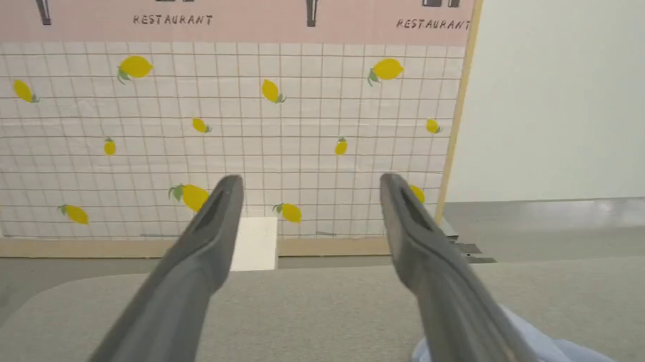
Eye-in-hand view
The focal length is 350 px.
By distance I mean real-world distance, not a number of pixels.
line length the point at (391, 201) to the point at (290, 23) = 75 centimeters.
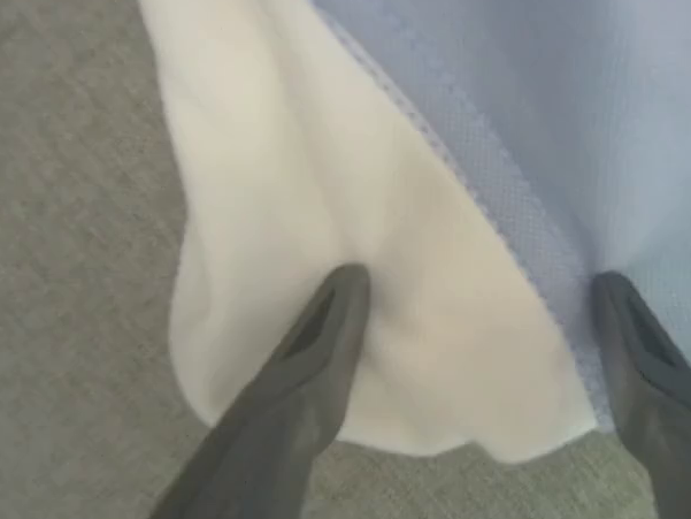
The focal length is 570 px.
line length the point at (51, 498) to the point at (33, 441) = 1 centimeter.
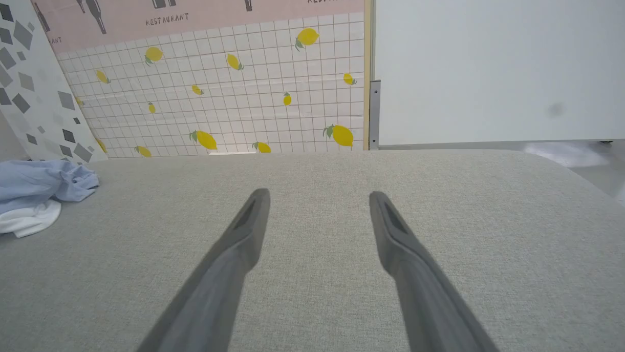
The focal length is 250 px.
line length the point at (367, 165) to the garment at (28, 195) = 53 centimeters.
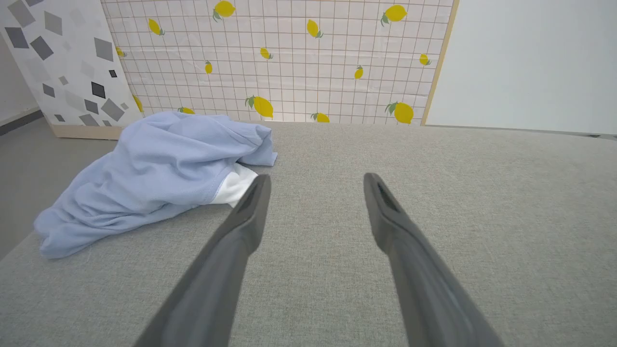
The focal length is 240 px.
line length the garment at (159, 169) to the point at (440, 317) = 26 centimeters.
